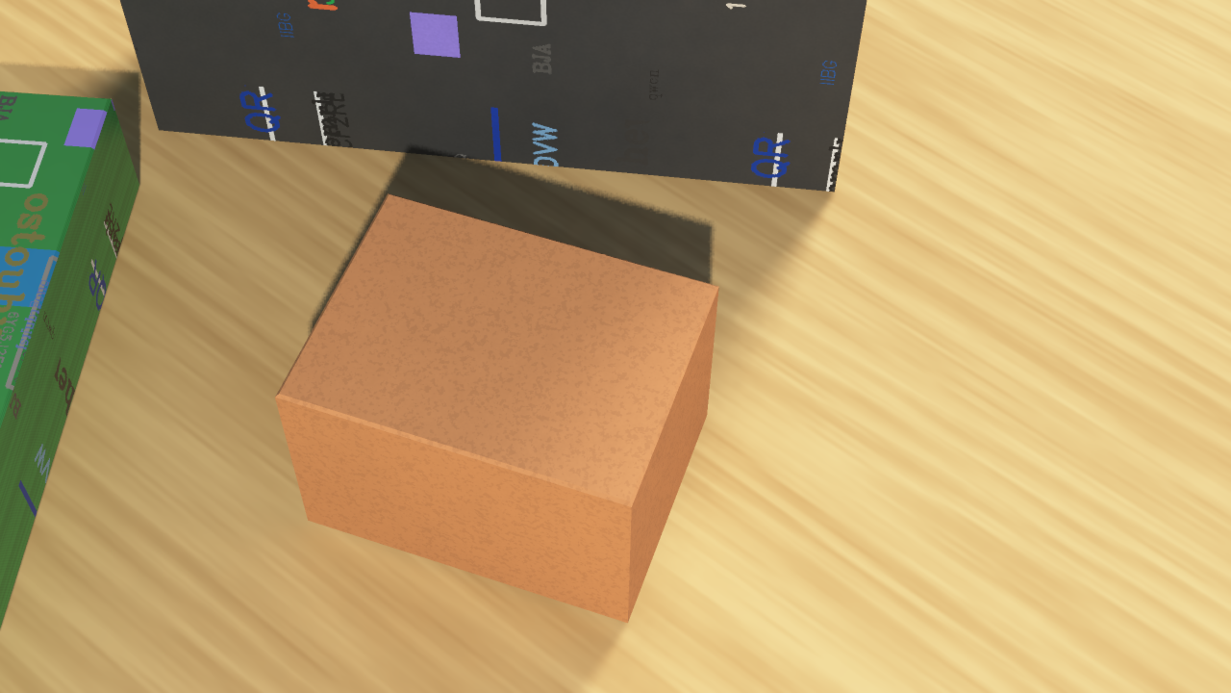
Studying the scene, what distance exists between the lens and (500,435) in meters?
0.401

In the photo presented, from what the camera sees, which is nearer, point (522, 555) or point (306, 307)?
point (522, 555)

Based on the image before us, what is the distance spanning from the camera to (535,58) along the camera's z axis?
1.599 feet

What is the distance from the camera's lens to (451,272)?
0.428 metres

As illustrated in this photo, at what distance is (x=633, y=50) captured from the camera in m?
0.481

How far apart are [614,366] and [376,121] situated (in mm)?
143

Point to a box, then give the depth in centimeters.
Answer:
[502,403], 40.6 centimeters

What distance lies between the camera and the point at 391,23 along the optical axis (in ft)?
1.584

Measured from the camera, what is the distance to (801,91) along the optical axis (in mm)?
486

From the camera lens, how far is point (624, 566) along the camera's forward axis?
16.33 inches

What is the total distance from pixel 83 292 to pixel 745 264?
0.183 metres

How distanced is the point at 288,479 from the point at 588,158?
0.132 meters

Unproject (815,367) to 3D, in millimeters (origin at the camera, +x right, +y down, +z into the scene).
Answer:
(55, 6, 484)

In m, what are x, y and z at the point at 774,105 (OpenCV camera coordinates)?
(0.044, -0.067, 0.492)

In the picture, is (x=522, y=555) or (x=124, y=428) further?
(x=124, y=428)

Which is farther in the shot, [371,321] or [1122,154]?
[1122,154]

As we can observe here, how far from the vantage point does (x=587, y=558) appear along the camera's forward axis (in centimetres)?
41.8

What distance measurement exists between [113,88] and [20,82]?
0.029 m
